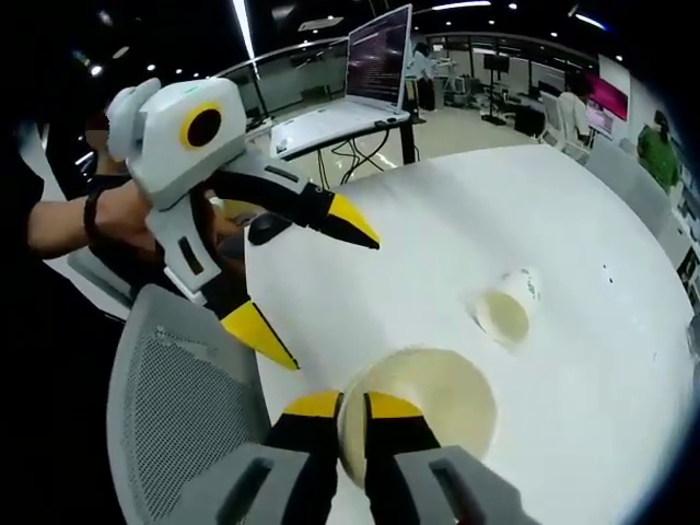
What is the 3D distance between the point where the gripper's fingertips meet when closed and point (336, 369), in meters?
0.136

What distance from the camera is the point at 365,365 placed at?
24.8cm

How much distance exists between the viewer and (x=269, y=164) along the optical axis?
144 mm

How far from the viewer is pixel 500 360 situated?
0.708ft

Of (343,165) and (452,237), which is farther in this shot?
(343,165)

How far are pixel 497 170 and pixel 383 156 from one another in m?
1.925

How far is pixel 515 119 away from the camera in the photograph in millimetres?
2217

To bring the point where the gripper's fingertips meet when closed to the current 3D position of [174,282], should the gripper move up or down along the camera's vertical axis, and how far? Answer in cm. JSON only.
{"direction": "up", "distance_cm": 5.4}

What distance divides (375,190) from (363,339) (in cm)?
32.5

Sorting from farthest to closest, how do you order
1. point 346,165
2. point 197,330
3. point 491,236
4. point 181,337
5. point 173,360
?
point 346,165, point 491,236, point 197,330, point 181,337, point 173,360

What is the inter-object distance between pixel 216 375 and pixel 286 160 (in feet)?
1.148

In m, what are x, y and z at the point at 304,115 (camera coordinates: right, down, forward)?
(-0.135, -0.483, 0.534)

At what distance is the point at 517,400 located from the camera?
18.2 cm

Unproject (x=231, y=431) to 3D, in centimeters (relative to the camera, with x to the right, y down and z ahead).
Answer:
(-14.1, 17.8, 20.2)

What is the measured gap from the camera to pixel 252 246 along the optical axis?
0.426 metres

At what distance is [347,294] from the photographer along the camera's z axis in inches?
12.32

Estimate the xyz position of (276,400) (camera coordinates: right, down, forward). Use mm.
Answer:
(-90, 144, 239)

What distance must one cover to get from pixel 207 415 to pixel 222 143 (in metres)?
0.264

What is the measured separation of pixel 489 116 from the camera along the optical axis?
2.620m

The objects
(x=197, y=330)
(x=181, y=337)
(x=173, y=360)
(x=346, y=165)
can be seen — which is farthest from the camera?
(x=346, y=165)

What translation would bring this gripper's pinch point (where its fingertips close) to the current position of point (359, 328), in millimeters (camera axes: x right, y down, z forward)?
(-1, 4, 152)

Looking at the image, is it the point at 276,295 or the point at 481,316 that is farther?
the point at 276,295

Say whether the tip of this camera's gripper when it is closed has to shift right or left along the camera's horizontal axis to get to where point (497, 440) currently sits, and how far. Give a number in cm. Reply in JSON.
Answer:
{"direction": "right", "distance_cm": 14.4}

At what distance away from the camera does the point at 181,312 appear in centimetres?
23.1

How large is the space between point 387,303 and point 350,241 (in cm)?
13.8

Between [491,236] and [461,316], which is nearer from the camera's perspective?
[461,316]

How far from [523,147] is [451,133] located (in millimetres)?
2313
